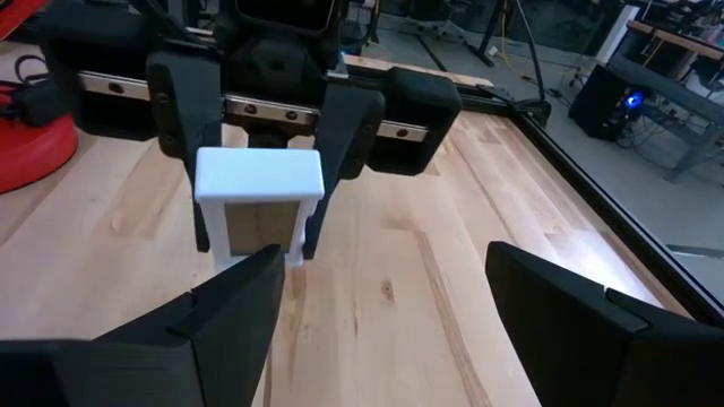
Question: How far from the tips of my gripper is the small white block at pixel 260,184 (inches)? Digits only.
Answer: 1.8

